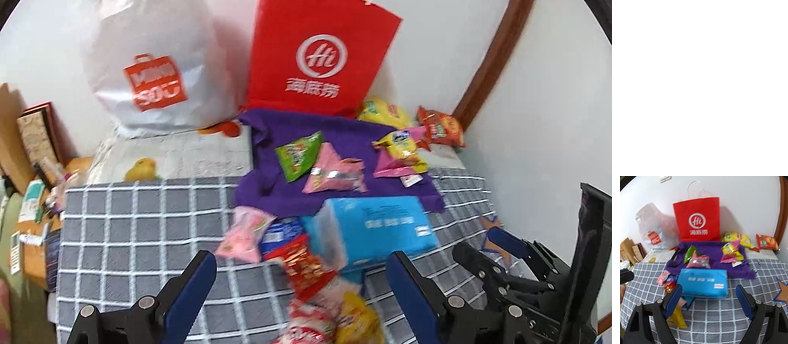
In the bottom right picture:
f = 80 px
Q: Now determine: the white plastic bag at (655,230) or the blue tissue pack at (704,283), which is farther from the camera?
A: The white plastic bag
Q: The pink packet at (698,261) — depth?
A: 30.7 centimetres
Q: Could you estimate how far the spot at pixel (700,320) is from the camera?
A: 18.5 centimetres
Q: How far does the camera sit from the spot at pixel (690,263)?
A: 32.7 centimetres
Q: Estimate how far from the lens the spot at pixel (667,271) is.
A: 30.9 centimetres
